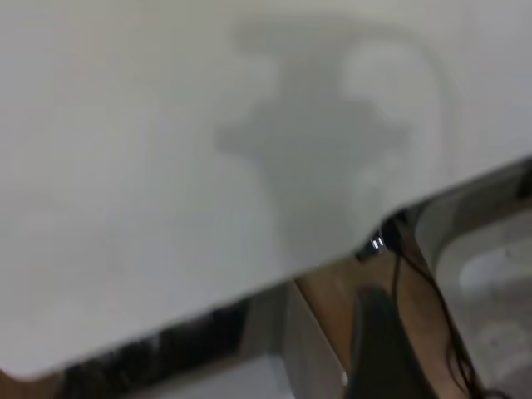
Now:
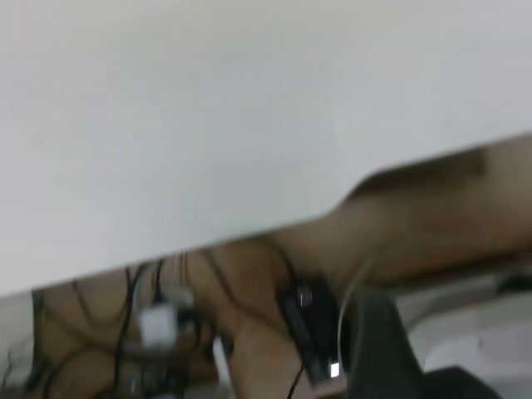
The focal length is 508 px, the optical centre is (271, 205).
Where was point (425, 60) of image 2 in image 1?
[424, 106]
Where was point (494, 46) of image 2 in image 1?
[490, 80]
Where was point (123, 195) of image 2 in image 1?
[179, 269]
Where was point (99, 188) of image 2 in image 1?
[157, 267]
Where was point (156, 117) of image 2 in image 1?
[188, 202]
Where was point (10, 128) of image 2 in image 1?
[67, 234]
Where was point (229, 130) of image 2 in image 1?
[255, 202]
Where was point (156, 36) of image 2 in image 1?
[168, 133]
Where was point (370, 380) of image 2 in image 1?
on the gripper
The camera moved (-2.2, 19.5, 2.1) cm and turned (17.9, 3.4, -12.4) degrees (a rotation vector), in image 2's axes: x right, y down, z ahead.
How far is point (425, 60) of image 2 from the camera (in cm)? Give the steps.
In image 1: (424, 106)
Lens distortion: small
With the camera's turn undone = (424, 106) rotated by (-17.9, -3.4, 12.4) degrees = (392, 297)
Parallax in y = 297 - 60 = 237 px
Pixels from centre = 297 - 205 = 92 px
Depth = (focal length × move down - pixels from centre × move ahead) / parallax = (508 × 19.5 - 92 × 2.1) / 237 = (9906 - 193.2) / 237 = 9712.8 / 237 = 41.0 cm
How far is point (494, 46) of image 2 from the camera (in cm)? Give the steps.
In image 1: (490, 80)
Lens distortion: small
With the camera's turn undone = (490, 80) rotated by (-17.9, -3.4, 12.4) degrees = (457, 286)
Parallax in y = 286 - 46 = 240 px
Pixels from centre = 286 - 205 = 81 px
Depth = (focal length × move down - pixels from centre × move ahead) / parallax = (508 × 19.5 - 81 × 2.1) / 240 = (9906 - 170.1) / 240 = 9735.9 / 240 = 40.6 cm
